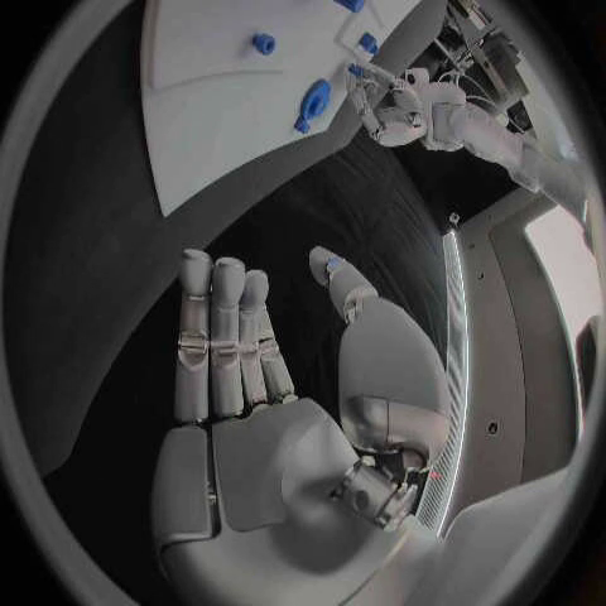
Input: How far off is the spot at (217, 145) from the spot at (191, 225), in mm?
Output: 104 millimeters
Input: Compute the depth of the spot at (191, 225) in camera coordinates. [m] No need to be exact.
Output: 0.21 meters
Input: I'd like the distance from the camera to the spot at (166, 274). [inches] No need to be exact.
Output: 8 inches
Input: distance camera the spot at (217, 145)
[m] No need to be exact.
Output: 0.14 meters
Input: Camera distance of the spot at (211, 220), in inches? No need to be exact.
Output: 10 inches
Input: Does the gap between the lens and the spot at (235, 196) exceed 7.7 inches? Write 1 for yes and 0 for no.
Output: 1
